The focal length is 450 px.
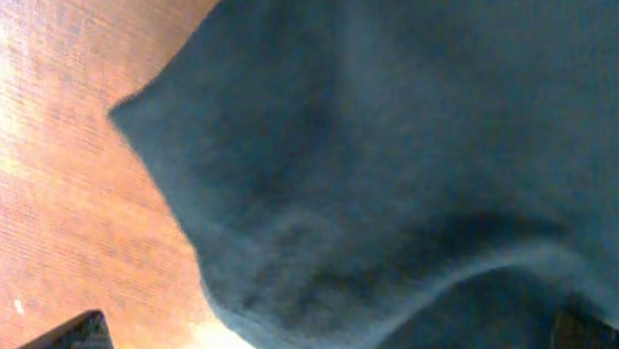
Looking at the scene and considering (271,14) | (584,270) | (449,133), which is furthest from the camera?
(584,270)

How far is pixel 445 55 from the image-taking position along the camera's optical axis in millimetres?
124

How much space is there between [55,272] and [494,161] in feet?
0.482

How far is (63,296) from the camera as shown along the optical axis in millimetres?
157

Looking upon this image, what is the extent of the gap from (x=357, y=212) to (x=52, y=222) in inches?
3.74

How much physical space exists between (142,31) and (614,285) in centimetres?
17.9

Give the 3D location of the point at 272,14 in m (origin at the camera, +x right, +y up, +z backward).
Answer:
(-0.009, 0.040, -0.114)

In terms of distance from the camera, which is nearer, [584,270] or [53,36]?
[53,36]

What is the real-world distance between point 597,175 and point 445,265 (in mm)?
58

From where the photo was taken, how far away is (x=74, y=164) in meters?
0.136

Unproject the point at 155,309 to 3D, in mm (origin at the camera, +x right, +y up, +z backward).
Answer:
(-54, -47, -161)

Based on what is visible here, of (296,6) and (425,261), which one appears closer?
(296,6)

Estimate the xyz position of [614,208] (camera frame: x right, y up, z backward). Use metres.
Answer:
(0.104, -0.012, -0.147)

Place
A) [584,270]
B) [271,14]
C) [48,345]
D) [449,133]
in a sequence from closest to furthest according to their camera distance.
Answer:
[48,345], [271,14], [449,133], [584,270]

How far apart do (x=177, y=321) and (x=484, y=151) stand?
12.0 cm

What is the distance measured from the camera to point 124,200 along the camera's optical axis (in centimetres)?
14.2

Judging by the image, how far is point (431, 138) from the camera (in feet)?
0.443

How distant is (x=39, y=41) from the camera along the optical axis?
0.396 ft

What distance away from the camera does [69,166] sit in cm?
13.7

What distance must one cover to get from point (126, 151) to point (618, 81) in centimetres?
14.6

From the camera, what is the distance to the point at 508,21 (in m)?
0.120

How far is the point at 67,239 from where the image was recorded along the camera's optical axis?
0.148m

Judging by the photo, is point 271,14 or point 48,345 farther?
point 271,14
